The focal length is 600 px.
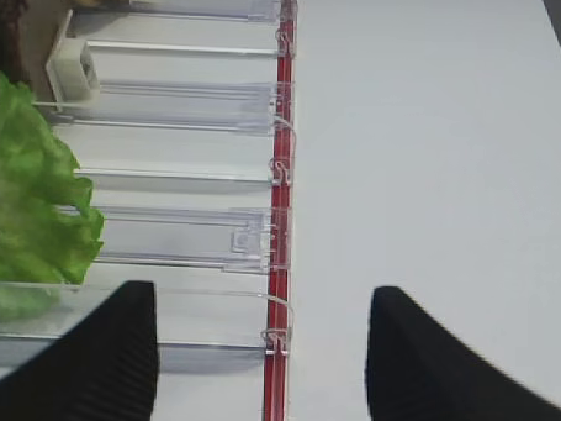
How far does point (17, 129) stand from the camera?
260mm

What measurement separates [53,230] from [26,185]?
23 mm

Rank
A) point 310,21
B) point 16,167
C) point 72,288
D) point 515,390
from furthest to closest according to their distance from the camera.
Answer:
point 310,21, point 72,288, point 16,167, point 515,390

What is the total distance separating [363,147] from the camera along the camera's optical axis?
0.381m

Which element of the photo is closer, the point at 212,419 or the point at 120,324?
the point at 120,324

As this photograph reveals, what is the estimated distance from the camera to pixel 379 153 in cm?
37.8

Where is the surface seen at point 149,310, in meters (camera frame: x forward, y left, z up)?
(0.110, 0.024, -0.018)

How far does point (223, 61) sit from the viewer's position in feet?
1.386

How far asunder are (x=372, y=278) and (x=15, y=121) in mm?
193

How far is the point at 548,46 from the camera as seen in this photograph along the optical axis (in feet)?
1.462

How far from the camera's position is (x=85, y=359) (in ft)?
0.281

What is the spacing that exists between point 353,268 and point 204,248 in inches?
3.26

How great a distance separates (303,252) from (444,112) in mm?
146

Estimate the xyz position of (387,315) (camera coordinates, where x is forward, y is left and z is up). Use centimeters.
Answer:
(10.6, -1.9, -1.8)

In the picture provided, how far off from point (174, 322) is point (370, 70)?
0.226m

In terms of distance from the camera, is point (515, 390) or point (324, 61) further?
point (324, 61)

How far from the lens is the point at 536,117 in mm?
402

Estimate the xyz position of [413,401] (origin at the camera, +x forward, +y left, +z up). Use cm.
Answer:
(9.3, -2.0, -2.9)

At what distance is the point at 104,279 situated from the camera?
12.60 inches

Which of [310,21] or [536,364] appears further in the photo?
[310,21]

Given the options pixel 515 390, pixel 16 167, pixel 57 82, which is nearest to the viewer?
pixel 515 390

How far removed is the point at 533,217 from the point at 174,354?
218mm

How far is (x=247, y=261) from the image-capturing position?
330 mm
